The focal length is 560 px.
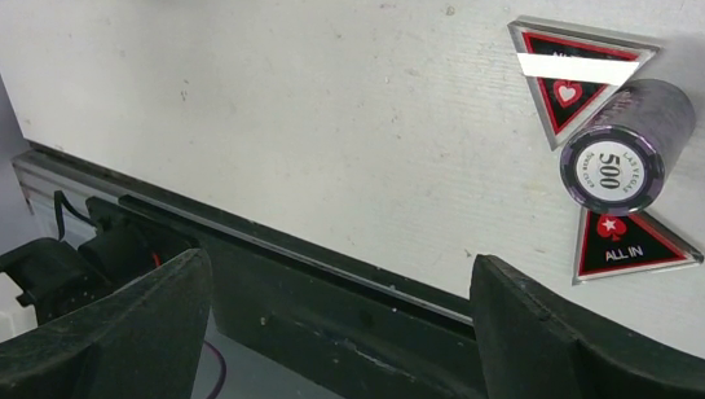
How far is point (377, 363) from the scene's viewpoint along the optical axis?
0.484 meters

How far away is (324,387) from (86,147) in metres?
0.381

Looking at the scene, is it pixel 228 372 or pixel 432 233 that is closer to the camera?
pixel 432 233

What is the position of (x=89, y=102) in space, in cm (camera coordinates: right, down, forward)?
(-27.9, -10.2, 59.1)

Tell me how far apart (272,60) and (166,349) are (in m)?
0.321

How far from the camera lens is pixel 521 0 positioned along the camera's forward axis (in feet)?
0.925

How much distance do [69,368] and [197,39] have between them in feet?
1.336

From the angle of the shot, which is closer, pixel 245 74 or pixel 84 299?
pixel 245 74

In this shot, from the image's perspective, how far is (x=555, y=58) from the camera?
27.9 centimetres

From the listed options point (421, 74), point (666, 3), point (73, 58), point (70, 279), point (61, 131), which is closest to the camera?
point (666, 3)

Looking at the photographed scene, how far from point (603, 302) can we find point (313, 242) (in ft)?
0.752

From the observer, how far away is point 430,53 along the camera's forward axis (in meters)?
0.326

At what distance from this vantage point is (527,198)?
0.330m

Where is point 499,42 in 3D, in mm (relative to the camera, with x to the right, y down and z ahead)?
(79, -84, 298)

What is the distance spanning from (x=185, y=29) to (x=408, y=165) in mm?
218

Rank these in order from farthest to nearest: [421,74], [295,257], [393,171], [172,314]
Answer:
[295,257]
[393,171]
[421,74]
[172,314]

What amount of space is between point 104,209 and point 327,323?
321mm

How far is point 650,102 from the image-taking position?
236 millimetres

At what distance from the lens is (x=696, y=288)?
293mm

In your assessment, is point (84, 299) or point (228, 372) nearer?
point (84, 299)

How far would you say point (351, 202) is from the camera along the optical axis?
421 millimetres

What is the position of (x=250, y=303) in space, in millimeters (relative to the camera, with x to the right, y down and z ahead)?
(-102, 104, 563)

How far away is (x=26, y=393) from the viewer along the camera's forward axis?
6.4cm
